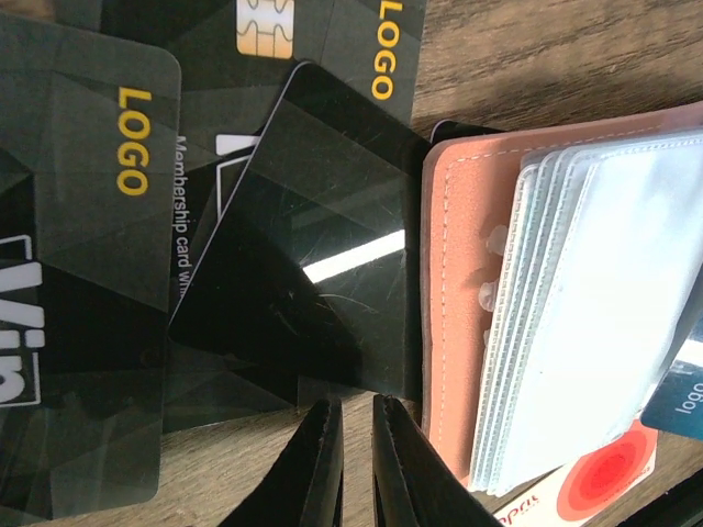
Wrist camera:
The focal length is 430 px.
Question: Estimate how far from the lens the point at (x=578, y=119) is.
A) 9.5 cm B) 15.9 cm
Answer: A) 9.5 cm

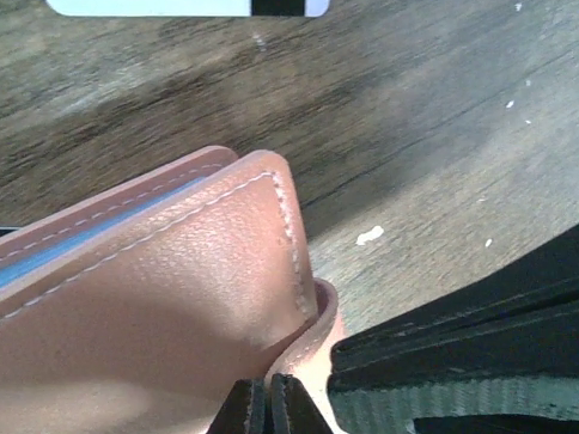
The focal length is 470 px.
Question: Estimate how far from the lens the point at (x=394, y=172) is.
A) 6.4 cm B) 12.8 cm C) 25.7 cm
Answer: B) 12.8 cm

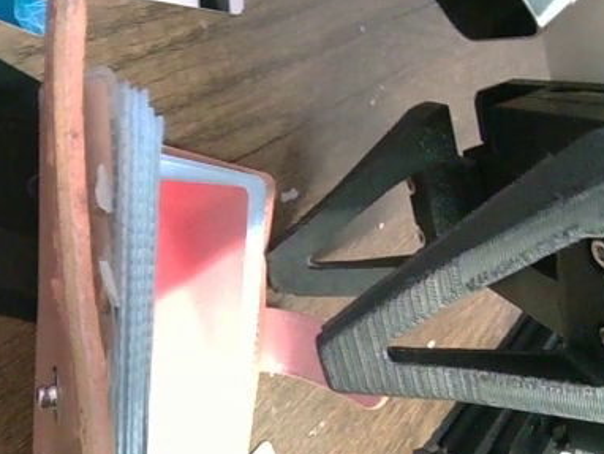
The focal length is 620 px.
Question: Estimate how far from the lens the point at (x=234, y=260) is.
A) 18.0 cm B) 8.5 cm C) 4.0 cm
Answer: A) 18.0 cm

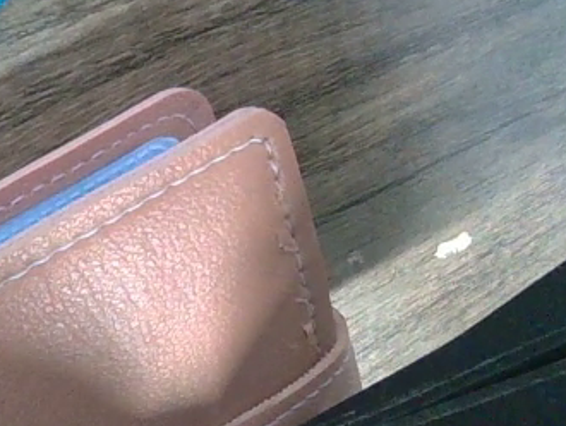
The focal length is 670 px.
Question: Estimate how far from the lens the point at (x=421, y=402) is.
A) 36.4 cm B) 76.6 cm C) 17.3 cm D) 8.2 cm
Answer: D) 8.2 cm

